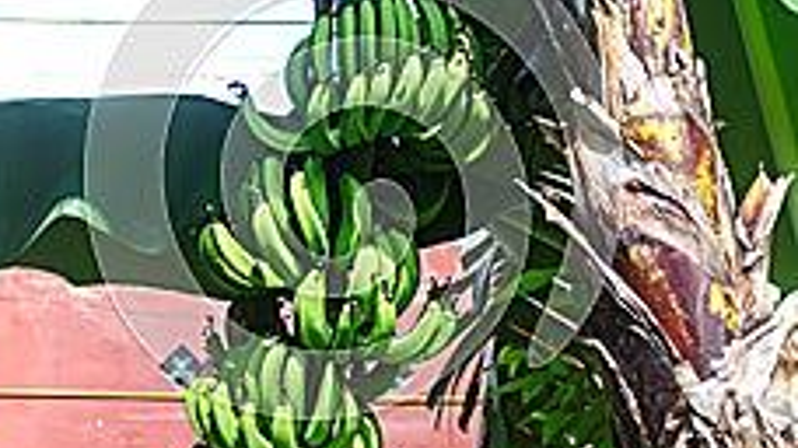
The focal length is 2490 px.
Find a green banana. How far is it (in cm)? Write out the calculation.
Pixel: (309, 211)
Edges: (299, 169), (320, 257)
Size in pixels = √((320 - 299)² + (257 - 169)²) = 90 px
Physical size ≈ 11.3 cm
Depth = focal length × physical size / size in pixels = 2490 × 11.3 / 90 = 312.6 cm
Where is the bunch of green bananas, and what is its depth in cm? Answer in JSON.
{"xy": [334, 278], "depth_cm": 315.1}
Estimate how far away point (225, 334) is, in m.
3.25
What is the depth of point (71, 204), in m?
3.50
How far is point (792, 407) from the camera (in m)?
3.01
